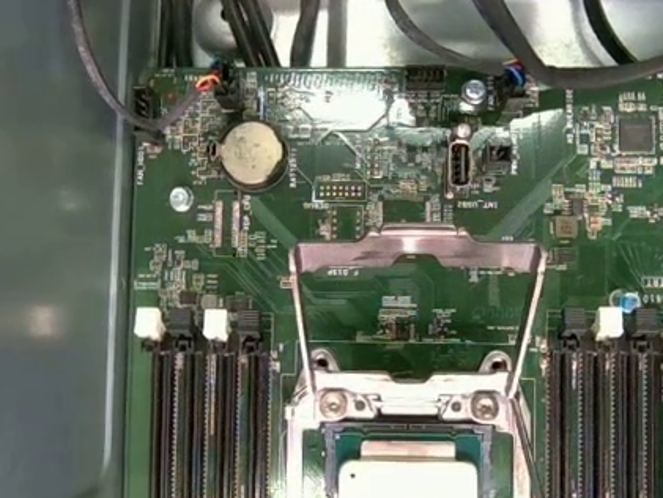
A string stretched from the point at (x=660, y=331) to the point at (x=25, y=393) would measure one hundred seventy-two millimetres.
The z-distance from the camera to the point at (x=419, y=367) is one hundred ninety-four millimetres.
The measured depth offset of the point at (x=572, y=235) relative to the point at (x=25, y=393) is forty-one millimetres.
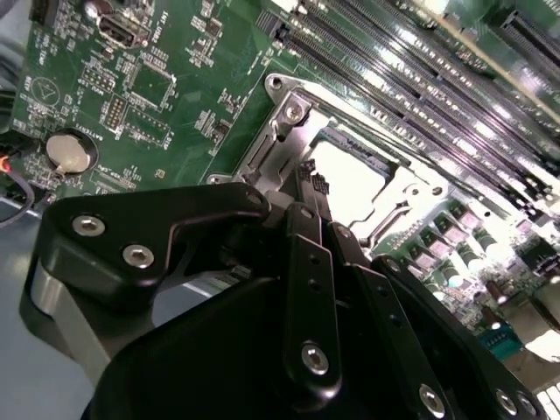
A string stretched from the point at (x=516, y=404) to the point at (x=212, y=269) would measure eighty-four millimetres.
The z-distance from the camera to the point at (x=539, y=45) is one hundred twenty-eight millimetres.
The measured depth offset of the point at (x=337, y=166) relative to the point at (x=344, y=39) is twenty-four millimetres.
